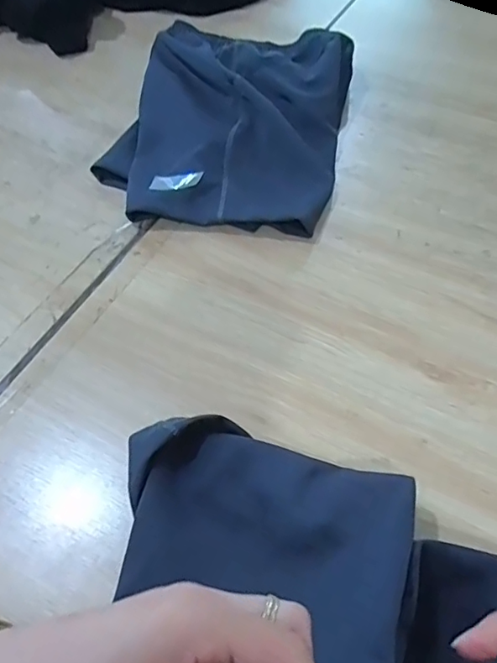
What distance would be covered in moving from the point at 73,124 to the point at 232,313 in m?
0.36

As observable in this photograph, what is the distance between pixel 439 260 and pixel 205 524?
0.34 meters

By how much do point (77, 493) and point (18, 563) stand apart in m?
0.06

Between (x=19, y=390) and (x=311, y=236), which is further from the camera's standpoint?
(x=311, y=236)

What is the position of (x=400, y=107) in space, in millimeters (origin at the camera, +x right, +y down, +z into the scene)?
(193, -284, 672)

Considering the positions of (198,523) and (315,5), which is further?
(315,5)

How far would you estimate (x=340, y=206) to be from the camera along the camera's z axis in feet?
1.90

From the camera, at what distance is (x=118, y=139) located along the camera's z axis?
2.078ft

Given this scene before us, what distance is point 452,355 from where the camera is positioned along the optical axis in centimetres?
46.3

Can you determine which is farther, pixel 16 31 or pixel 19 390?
pixel 16 31

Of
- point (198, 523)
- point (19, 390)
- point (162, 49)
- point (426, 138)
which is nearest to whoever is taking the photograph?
point (198, 523)

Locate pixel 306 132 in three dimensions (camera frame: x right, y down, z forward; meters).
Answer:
(0.067, -0.228, 0.607)

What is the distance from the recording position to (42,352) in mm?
483

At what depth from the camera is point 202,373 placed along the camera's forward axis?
46.4cm

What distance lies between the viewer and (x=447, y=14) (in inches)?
37.85

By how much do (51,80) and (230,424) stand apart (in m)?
0.58

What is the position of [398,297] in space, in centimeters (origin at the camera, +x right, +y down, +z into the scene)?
(14.2, -3.2, 50.2)

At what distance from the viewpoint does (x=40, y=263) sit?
1.768 feet

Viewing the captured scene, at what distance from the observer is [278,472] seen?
389 mm

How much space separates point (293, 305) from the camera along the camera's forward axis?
505 millimetres

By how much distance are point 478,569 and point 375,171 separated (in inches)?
16.87

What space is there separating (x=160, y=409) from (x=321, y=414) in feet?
0.44

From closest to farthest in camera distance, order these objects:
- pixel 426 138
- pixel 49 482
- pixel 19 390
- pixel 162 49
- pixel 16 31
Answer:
pixel 49 482
pixel 19 390
pixel 426 138
pixel 162 49
pixel 16 31
